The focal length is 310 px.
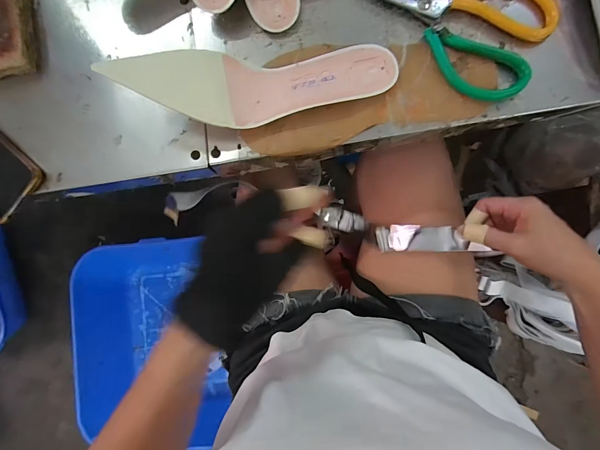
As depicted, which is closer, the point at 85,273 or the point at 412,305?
the point at 412,305

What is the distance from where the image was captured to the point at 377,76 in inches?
11.91

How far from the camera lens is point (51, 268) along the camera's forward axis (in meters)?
1.12

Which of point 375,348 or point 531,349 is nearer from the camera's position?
point 375,348

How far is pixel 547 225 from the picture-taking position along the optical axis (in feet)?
1.00

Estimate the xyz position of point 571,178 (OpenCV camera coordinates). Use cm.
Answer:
(72.8, -12.5, 82.4)

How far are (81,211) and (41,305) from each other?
0.37 m

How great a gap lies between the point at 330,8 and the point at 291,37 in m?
0.05

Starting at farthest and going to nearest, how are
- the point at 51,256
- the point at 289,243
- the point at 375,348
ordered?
1. the point at 51,256
2. the point at 375,348
3. the point at 289,243

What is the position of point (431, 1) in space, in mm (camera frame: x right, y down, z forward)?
(126, -215, 296)

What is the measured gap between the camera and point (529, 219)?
31.1cm

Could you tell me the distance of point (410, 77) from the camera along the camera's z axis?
304mm

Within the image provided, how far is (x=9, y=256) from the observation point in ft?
3.31

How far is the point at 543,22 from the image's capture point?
0.967 feet

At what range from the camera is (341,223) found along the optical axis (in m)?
0.49

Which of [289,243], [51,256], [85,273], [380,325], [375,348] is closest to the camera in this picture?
[289,243]

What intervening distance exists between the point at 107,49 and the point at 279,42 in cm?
19.1

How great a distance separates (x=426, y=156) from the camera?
0.41 metres

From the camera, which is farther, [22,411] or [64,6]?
[22,411]

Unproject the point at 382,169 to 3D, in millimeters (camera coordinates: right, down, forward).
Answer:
(115, -77, 432)

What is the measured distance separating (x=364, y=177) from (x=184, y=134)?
255mm

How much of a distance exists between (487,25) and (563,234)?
0.22 meters

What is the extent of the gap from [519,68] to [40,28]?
0.51 m
